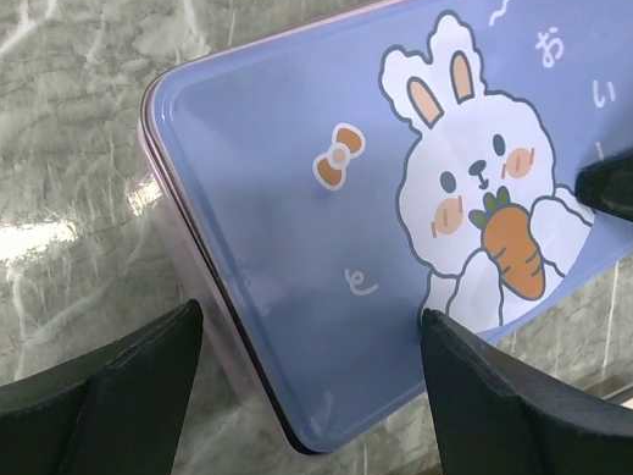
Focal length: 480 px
**Who's farther from the camera here, pixel column 612, row 246 or pixel column 39, row 335? Format: JSON**
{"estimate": "pixel column 612, row 246"}

**How much is the distance from pixel column 185, row 75 to pixel column 612, row 246, in inches? Format: JSON**
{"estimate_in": 6.6}

**Please tell me whether pixel column 401, row 398 or pixel column 185, row 75 is farther from the camera. Format: JSON**
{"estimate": "pixel column 401, row 398"}

**how far is it pixel column 354, row 227 to pixel column 318, row 238
Report lengths in inches. Format: JSON**
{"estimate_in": 0.5}

**Can you tell if pixel column 318, row 238 is closer to the camera than pixel column 72, row 54? Format: JSON**
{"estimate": true}

**Let me know the depth of pixel column 354, row 227. Report lengths in inches. Format: JSON**
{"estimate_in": 5.6}

